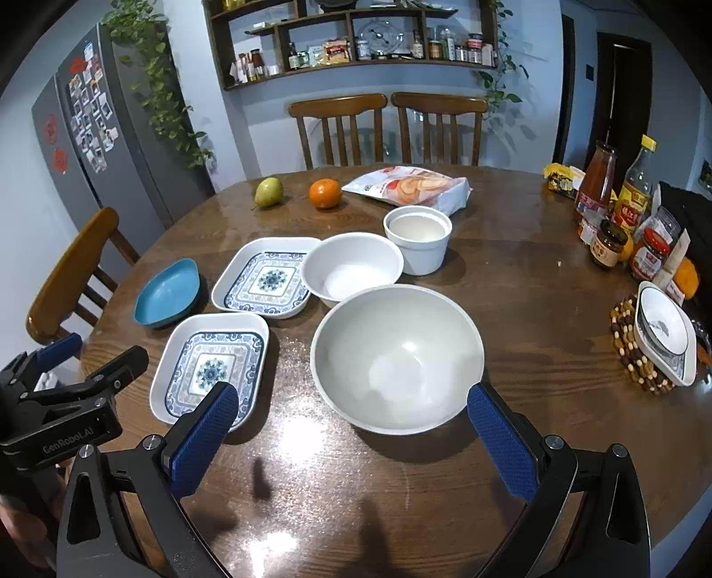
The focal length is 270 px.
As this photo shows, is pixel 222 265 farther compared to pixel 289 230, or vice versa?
pixel 289 230

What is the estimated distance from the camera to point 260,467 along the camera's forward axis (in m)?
0.210

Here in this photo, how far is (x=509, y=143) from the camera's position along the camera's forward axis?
1.136m

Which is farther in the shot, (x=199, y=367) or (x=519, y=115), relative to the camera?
(x=519, y=115)

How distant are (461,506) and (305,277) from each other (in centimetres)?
27.6

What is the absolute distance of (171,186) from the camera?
1046 mm

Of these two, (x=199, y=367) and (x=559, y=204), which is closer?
(x=199, y=367)

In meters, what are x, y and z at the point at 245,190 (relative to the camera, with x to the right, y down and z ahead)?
(-0.277, -0.293, 0.621)

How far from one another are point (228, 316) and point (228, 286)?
7.4 cm

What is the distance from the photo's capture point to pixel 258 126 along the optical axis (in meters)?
1.209

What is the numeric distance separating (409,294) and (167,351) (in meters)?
0.297

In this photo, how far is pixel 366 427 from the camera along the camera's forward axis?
175 mm

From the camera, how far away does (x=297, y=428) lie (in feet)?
0.767

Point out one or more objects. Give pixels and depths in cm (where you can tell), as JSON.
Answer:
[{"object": "large white bowl", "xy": [396, 357], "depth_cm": 26.5}, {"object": "medium white bowl", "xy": [351, 266], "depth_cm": 35.6}, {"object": "blue dish", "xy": [168, 293], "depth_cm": 38.1}, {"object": "small white cup-bowl", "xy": [420, 236]}, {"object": "beaded trivet", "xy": [631, 351]}]

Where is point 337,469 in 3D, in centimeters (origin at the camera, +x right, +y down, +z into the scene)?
(-1.4, 14.2, 20.6)

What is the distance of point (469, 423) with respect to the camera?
0.219m

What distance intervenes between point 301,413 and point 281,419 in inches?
0.78

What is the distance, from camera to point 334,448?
219mm
